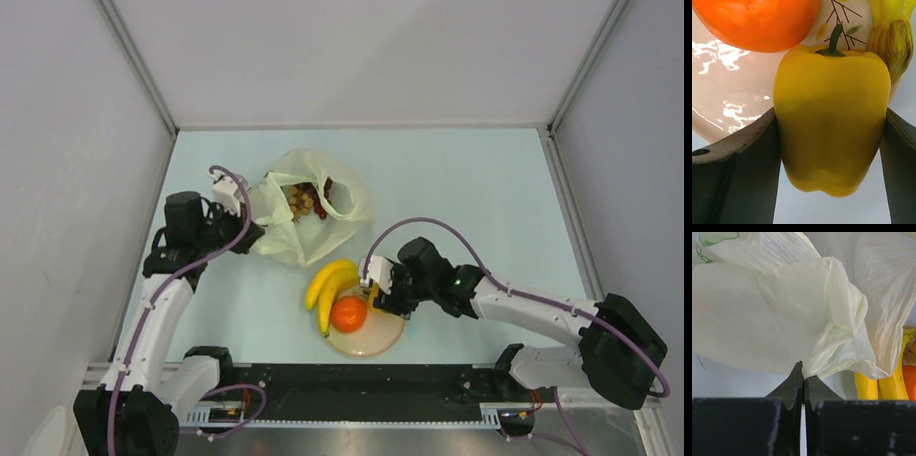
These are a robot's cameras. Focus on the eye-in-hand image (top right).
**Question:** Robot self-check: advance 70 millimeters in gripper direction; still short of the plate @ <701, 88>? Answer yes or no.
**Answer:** no

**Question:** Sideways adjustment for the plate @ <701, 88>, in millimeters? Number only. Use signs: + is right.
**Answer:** -105

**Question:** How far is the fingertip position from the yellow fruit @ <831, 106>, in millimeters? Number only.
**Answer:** 39

